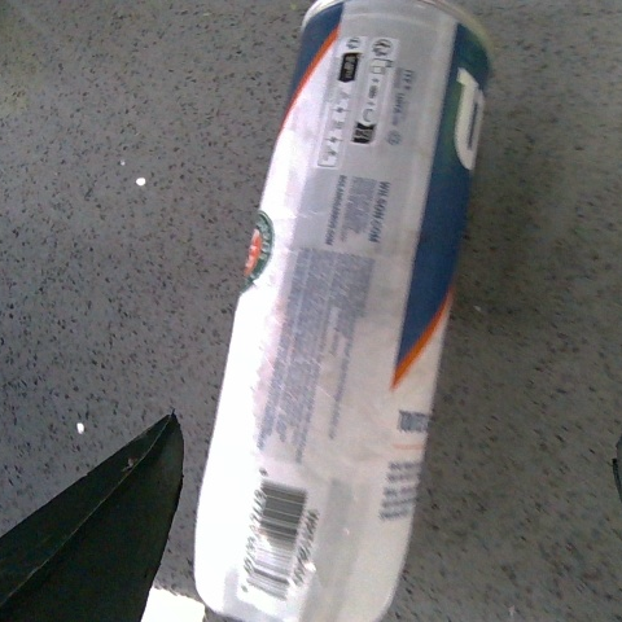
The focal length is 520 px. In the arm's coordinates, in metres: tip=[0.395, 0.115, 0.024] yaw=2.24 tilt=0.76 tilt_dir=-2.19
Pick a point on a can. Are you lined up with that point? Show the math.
Can: at (315, 459)
Where the gripper would land if it went straight down: (423, 429)
Offset right in the picture ≈ -0.027 m
Offset up in the picture ≈ -0.009 m
Picture right, in the arm's axes = (cos(yaw), sin(yaw)) = (cos(2.24), sin(2.24)) = (-0.620, 0.784)
Picture up, in the arm's axes = (-sin(yaw), cos(yaw)) = (-0.784, -0.620)
Move = offset right · picture right + offset up · picture up = -0.027 · (-0.620, 0.784) + (-0.009) · (-0.784, -0.620) = (0.024, -0.016) m
Goal = tip + move = (0.395, 0.115) + (0.024, -0.016) = (0.419, 0.099) m
Length of the move = √(0.024² + (-0.016)²) = 0.029 m
Lined up (within 0.02 m)? 0.029 ≥ 0.02, so no
